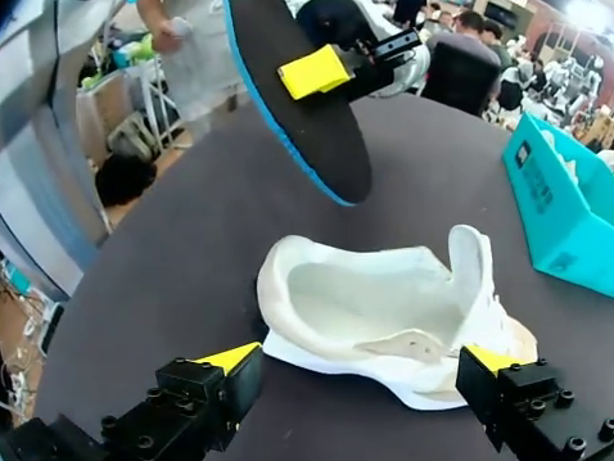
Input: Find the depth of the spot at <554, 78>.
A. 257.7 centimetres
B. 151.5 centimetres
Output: A. 257.7 centimetres
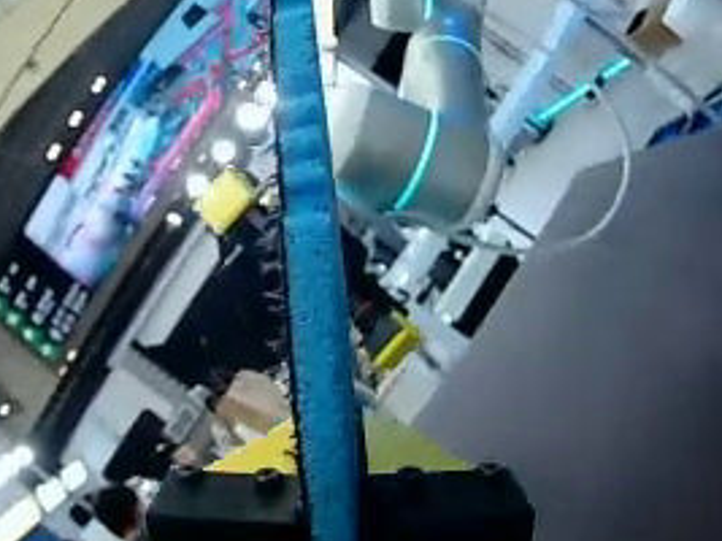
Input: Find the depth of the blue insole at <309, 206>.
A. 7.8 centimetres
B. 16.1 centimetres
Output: A. 7.8 centimetres
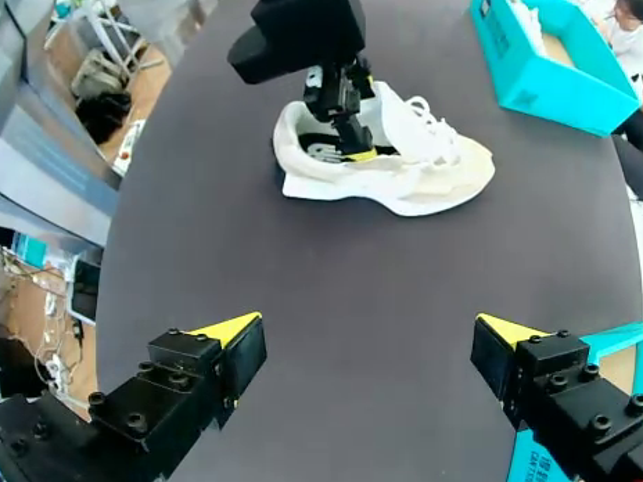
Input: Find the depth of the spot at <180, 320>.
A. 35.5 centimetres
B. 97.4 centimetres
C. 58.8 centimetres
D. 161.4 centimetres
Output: A. 35.5 centimetres
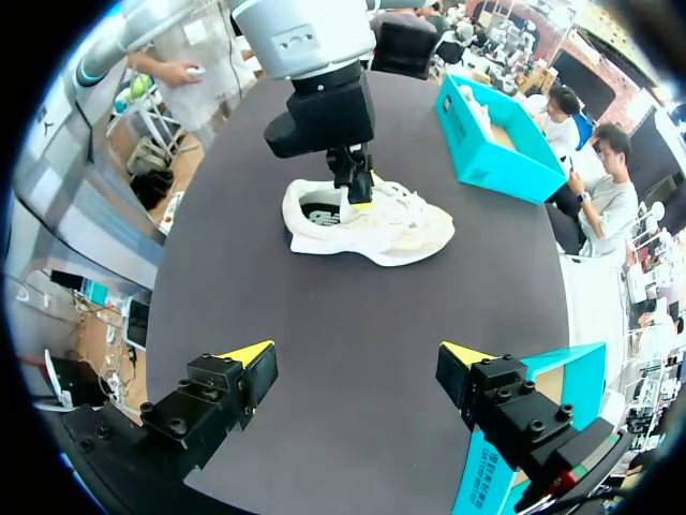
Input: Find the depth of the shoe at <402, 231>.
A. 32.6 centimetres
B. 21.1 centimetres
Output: A. 32.6 centimetres
